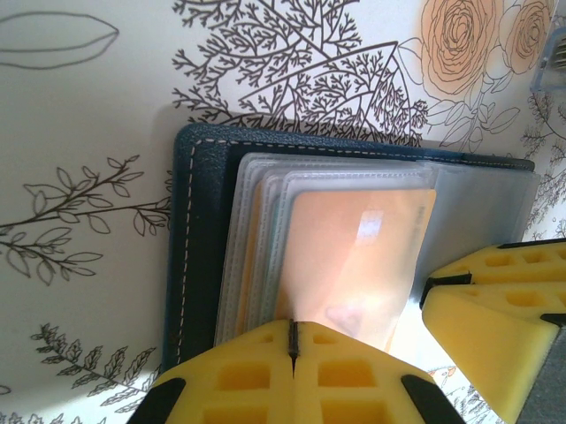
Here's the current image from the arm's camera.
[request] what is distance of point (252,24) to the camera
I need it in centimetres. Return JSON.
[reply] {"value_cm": 7.3}
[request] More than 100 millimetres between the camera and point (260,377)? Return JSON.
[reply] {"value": false}
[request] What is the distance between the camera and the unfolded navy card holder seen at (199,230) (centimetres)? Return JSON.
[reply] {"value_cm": 8.0}
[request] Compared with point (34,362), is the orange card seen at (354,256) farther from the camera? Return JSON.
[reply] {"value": true}
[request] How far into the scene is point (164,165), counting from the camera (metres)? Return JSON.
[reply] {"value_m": 0.073}
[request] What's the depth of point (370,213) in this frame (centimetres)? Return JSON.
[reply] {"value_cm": 9.6}
